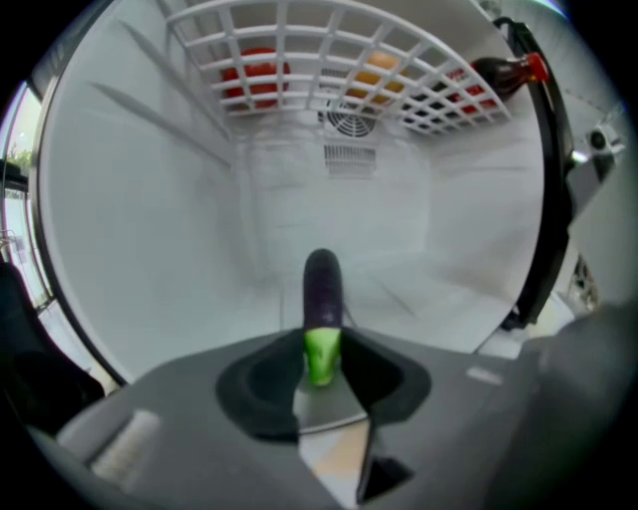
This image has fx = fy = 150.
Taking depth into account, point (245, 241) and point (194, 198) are eleven centimetres apart.
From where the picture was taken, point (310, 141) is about eighteen centimetres away.
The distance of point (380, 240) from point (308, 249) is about thirteen centimetres.
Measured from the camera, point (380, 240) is twenty-five centimetres away.
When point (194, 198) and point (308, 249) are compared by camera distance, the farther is point (308, 249).
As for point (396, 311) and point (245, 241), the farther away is point (245, 241).
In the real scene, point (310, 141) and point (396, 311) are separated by twenty-five centimetres, point to point.
